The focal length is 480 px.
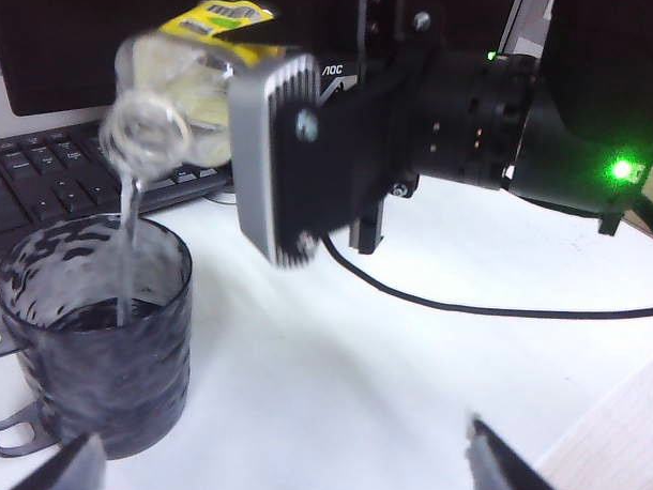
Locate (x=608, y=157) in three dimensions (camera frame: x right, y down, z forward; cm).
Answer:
(10.0, -3.1, 17.3)

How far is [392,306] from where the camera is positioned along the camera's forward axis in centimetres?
35.5

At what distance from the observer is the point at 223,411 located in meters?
0.269

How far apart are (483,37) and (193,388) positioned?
1.645 feet

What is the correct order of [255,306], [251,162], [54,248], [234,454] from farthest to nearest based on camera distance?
[255,306] > [234,454] > [54,248] > [251,162]

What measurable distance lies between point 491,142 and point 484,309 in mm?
206

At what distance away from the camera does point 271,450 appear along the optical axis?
0.840ft

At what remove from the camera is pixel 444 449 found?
273 mm

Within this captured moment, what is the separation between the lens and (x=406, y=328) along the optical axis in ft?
1.114

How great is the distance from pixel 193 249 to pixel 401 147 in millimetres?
215

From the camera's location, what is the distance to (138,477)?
236mm

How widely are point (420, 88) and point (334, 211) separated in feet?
0.207

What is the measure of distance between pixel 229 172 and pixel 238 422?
218 mm

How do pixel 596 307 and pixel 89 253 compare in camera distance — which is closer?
pixel 89 253

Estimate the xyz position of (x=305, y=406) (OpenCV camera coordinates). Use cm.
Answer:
(-1.2, 9.3, 28.0)

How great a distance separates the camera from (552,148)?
0.595 ft

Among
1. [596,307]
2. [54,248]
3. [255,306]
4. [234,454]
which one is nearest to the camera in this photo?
[54,248]

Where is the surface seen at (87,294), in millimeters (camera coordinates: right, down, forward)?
(-121, 25, 248)

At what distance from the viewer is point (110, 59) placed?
1.123 ft

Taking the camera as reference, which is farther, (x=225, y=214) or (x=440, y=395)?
(x=225, y=214)

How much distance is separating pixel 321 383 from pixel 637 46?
227 mm

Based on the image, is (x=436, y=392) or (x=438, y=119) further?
(x=436, y=392)

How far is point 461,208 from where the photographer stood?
0.479m
